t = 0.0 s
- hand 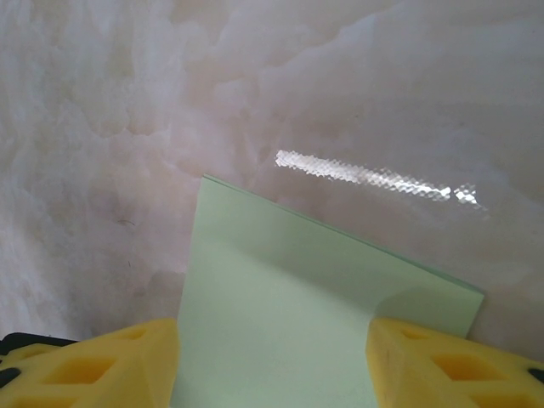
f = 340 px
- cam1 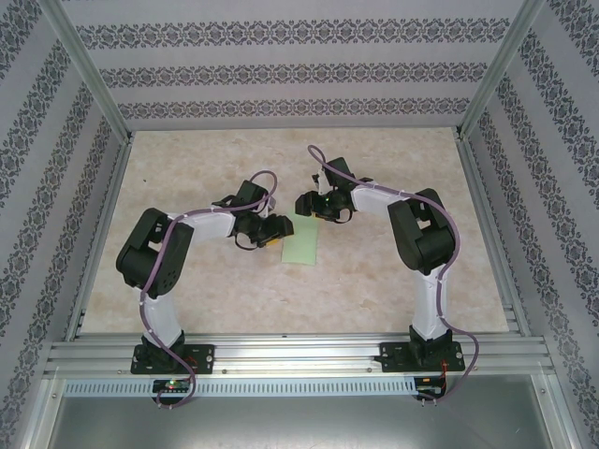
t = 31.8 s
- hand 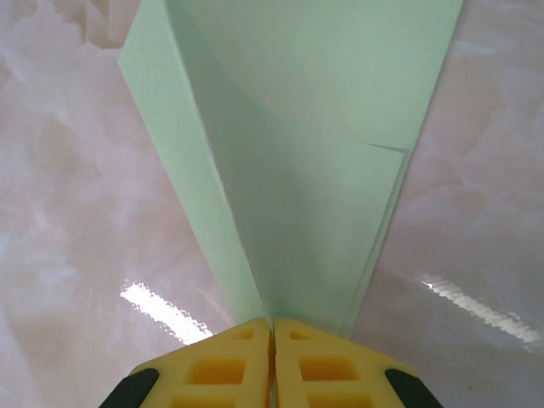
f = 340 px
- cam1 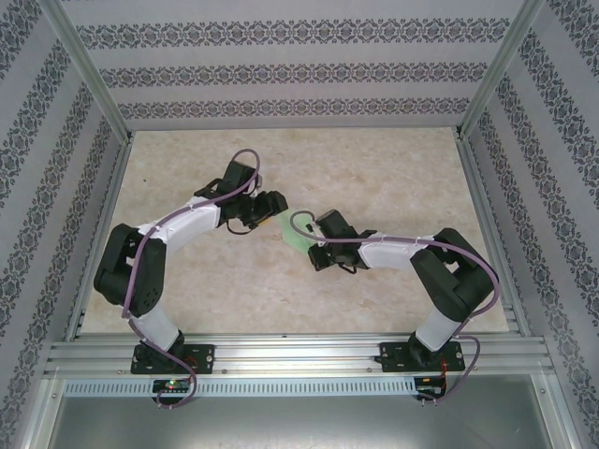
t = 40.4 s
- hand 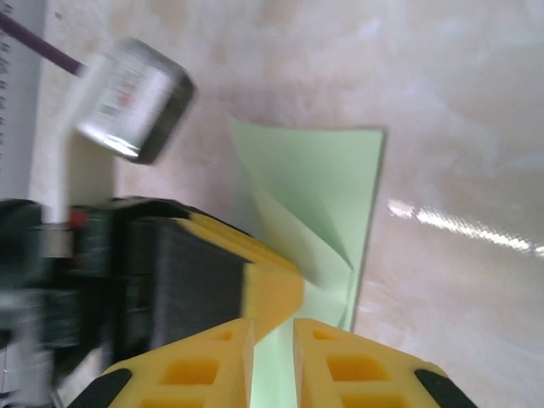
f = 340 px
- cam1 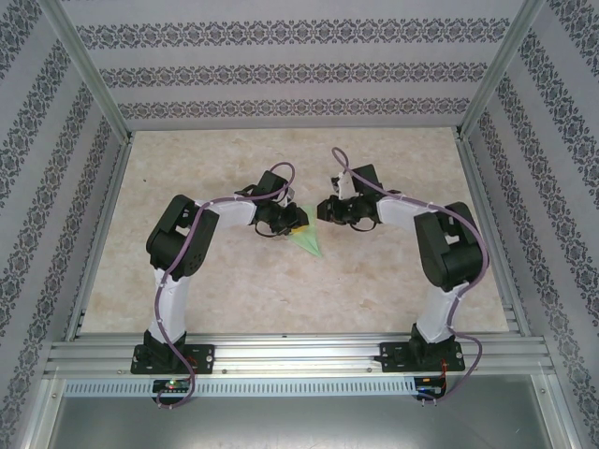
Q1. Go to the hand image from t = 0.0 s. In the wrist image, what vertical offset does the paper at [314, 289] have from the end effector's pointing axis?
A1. up: 0.5 centimetres

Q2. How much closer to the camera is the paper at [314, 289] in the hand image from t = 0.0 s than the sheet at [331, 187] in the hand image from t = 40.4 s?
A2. 5.5 centimetres

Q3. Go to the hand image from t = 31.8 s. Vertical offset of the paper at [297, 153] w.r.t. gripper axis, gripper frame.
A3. up: 4.5 centimetres

